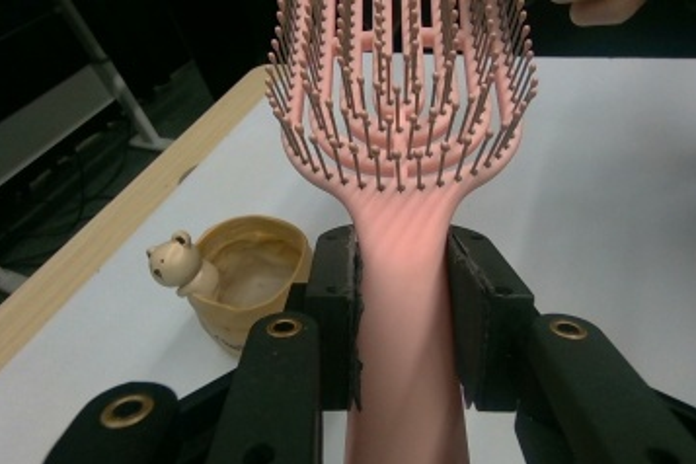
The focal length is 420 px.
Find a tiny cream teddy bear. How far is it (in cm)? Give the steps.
Position in the image: (180, 268)
Opposite edges: (160, 244), (202, 295)
Size in the image = √((202 - 160)² + (295 - 244)²) = 66 px
Actual size ≈ 3.5 cm
Distance = focal length · actual size / size in the image = 420 · 3.5 / 66 = 22.3 cm
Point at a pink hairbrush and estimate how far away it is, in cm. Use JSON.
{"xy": [400, 135], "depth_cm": 9.4}
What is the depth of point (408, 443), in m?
0.087
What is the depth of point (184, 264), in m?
0.223
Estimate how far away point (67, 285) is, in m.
0.399
